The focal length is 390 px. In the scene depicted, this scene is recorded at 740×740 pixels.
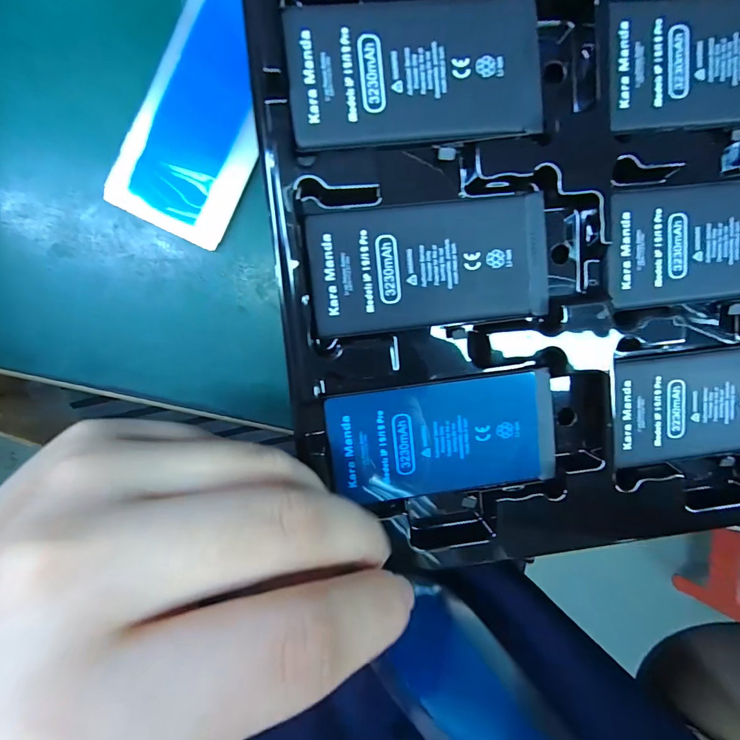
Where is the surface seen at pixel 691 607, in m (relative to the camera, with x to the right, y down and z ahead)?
(0.832, 0.613, 1.053)

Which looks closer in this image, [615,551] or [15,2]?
[15,2]

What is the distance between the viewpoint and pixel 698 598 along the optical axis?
1047mm

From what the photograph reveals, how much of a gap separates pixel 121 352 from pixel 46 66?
0.17 metres

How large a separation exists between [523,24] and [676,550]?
1.39m

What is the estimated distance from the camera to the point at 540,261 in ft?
0.47

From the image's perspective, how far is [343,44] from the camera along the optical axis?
12.4cm

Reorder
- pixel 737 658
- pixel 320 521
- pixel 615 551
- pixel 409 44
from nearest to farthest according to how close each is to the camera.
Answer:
pixel 320 521 → pixel 409 44 → pixel 737 658 → pixel 615 551

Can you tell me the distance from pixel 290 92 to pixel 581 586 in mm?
1604

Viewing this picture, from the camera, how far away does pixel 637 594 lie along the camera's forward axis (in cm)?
117.5

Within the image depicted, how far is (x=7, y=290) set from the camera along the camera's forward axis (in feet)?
0.77

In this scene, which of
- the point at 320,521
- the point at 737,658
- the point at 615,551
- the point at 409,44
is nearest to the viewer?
the point at 320,521

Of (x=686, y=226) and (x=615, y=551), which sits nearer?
(x=686, y=226)

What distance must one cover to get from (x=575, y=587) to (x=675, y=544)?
375mm

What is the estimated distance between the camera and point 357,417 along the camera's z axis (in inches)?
5.69

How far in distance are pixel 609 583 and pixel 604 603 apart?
6.4cm

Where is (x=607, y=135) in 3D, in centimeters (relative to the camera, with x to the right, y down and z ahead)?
(8.3, -8.2, 13.6)

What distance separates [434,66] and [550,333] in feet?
0.32

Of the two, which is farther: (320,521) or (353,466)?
(353,466)

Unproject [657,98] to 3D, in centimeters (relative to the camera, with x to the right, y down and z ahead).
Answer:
(10.2, -9.7, 13.9)

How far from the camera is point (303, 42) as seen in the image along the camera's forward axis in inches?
4.85

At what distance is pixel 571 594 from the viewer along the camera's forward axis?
1.33m

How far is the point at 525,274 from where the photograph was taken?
143 mm
